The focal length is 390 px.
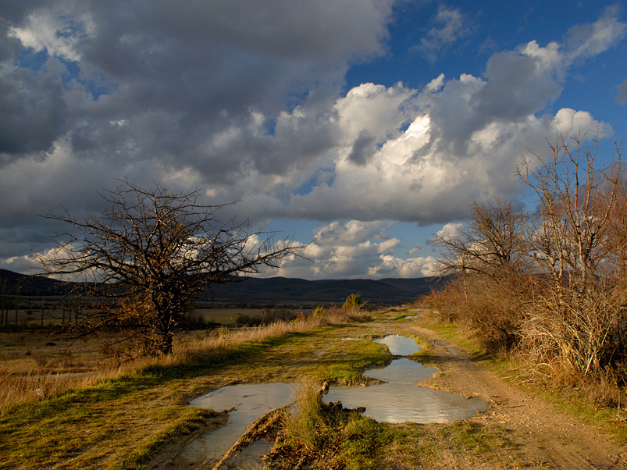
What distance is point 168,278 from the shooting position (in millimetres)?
11346

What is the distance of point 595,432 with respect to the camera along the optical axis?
6070mm

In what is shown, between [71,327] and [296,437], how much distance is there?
7.53 m

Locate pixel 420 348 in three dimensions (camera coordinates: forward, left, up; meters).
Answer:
(17.42, -4.74, -5.05)

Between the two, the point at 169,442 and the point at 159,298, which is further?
the point at 159,298

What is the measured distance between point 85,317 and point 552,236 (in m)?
13.2

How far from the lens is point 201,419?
6.72 metres

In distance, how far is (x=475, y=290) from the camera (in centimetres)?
2293

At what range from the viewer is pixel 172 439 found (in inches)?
227

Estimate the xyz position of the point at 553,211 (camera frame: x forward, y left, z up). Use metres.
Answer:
(9.96, -6.07, 0.60)

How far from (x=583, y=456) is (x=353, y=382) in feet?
18.1

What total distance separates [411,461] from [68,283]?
9608 mm

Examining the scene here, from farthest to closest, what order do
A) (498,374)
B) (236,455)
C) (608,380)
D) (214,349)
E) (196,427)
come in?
(214,349)
(498,374)
(608,380)
(196,427)
(236,455)

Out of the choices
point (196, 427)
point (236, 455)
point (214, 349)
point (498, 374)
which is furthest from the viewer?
point (214, 349)

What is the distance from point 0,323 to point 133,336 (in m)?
63.2

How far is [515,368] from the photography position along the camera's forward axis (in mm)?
10280

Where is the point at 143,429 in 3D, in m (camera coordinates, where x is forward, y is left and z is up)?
(6.10, 2.65, -3.02)

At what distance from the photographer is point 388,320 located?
36.8 meters

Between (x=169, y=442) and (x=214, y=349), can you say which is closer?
(x=169, y=442)

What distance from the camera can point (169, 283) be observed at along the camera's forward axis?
37.1 feet

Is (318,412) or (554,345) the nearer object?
(318,412)

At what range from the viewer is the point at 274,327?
21522 millimetres

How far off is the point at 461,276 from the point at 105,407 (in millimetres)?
23288
